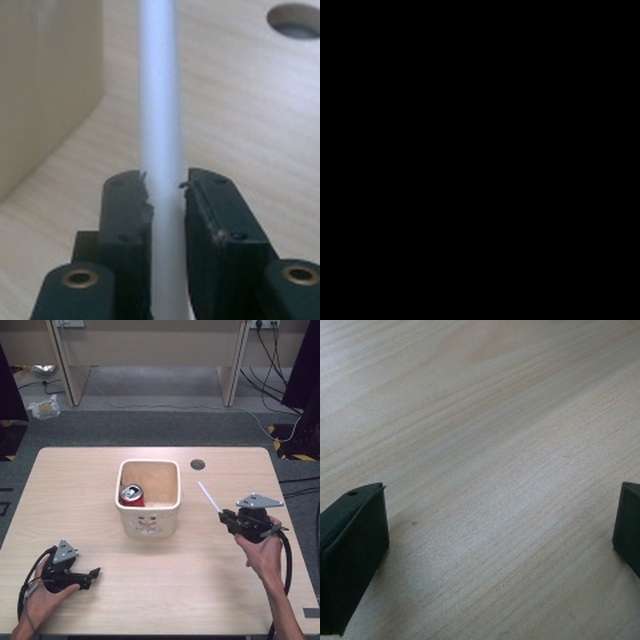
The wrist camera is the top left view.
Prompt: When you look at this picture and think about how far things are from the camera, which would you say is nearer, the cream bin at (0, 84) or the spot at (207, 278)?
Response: spot at (207, 278)

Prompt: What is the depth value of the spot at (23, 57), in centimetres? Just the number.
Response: 19.4

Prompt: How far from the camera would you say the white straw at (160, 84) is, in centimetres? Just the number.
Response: 11.3

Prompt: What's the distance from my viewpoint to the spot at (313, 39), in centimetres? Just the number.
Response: 35.5

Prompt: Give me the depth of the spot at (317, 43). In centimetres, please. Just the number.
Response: 33.4

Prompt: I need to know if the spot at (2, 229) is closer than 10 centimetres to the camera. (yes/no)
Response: No.

